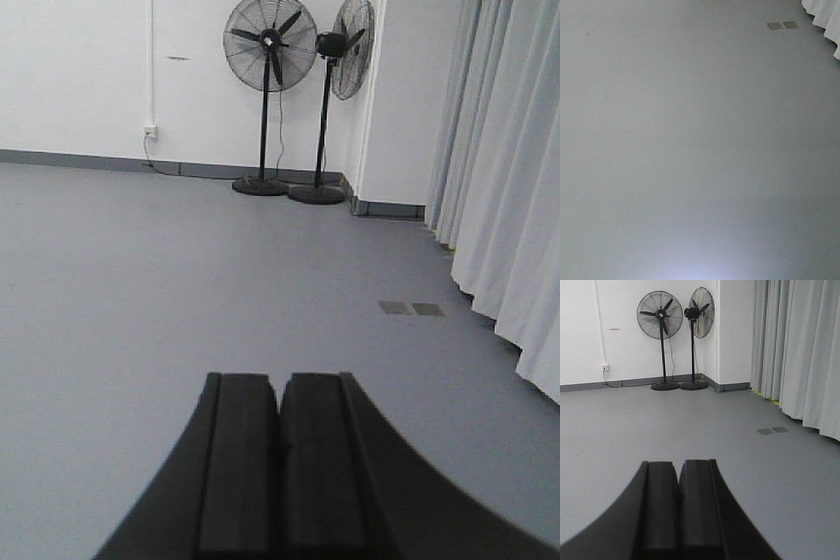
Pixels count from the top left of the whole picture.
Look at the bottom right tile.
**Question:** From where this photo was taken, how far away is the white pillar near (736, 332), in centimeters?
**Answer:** 337.3 cm

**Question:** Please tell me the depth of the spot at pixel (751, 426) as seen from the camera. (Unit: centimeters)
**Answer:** 253.4 cm

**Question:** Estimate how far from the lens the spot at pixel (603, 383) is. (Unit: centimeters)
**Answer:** 389.9 cm

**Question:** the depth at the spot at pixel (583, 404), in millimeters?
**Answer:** 3264 mm

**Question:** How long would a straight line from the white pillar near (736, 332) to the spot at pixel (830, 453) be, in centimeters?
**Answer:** 186.5 cm

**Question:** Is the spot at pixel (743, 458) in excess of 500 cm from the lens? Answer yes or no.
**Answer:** no

